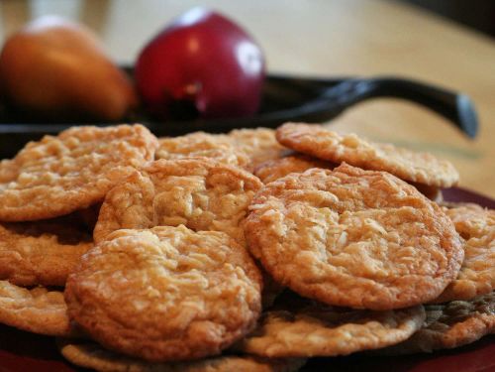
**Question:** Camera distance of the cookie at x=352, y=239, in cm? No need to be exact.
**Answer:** The camera is 38 centimeters from the cookie at x=352, y=239.

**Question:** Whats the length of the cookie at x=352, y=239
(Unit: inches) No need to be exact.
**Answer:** It's about 3 inches long.

